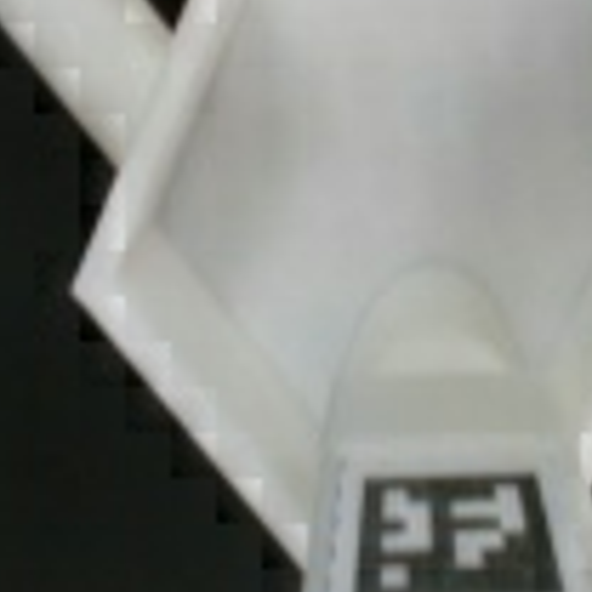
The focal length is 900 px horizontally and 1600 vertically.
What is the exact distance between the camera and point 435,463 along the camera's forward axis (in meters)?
0.09

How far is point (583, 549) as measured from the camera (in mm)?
80

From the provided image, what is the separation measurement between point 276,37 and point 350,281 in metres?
0.03

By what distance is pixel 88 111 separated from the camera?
0.14 meters

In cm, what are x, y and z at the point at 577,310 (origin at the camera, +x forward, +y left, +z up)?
(15.5, -5.0, -0.1)

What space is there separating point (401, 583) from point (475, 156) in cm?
8.4

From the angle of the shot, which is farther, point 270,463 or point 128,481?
point 128,481

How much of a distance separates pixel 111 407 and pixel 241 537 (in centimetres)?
2.7

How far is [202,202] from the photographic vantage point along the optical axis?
159 mm

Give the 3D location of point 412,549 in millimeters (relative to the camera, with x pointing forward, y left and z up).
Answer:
(81, -11, -13)

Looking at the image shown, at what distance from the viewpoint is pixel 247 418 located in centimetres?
14.2

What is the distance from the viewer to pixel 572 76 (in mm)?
151

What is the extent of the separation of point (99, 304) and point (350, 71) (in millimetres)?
48

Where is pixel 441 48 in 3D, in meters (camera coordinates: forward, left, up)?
(0.152, -0.025, 0.024)

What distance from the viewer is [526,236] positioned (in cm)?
15.5

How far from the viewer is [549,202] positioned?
0.15 metres

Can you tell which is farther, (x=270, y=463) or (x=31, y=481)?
(x=31, y=481)

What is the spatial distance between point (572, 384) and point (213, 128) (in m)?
0.07

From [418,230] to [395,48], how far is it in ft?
0.06

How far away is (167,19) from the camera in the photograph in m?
0.16
